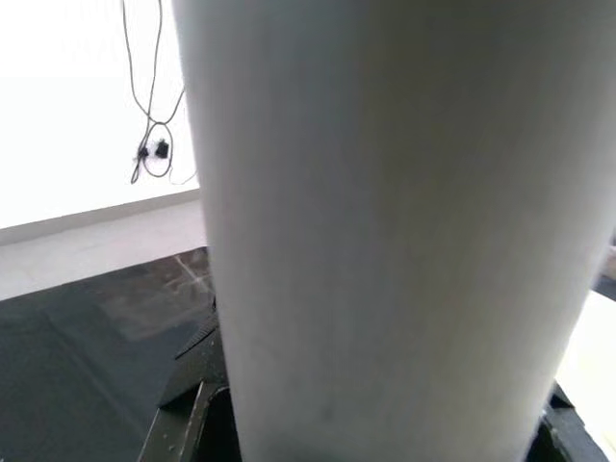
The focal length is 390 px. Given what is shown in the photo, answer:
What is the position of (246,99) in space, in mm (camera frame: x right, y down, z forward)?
(-7, -15, 45)

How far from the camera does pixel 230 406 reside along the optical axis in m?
0.067

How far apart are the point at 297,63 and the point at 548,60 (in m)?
0.026

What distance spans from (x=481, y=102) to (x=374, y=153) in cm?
1.2

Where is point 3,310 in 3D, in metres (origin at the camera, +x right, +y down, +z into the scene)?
(-0.181, 0.049, 0.230)

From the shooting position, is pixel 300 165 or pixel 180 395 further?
pixel 180 395

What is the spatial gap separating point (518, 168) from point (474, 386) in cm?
3.0

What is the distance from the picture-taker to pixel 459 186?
4.3cm

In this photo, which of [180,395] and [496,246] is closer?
[496,246]

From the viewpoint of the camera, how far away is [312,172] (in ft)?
0.147

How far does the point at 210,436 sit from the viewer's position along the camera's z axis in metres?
0.062

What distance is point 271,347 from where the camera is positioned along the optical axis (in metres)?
0.056

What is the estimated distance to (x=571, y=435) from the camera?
0.062 meters

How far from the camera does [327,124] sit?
0.043 m

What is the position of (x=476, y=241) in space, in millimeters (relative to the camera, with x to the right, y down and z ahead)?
(19, 2, 45)

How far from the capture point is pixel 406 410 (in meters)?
0.056

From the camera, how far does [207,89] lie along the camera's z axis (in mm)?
48
